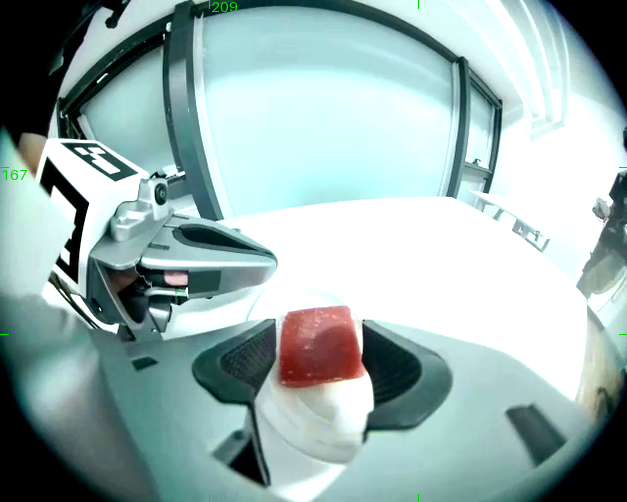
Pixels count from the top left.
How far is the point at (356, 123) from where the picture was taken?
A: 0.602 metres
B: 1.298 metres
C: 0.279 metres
A: 0.602 metres
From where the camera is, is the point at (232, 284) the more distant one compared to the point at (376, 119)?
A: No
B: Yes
A: No
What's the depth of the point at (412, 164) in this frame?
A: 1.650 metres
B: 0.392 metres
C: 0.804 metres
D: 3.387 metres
C: 0.804 metres
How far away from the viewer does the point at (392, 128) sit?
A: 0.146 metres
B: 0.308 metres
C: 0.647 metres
C: 0.647 metres
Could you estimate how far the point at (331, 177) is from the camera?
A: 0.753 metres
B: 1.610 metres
A: 0.753 metres
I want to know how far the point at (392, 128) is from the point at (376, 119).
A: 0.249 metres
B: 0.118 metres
B: 0.118 metres
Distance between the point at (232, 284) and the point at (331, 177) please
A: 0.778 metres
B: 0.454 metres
A: 0.778 metres
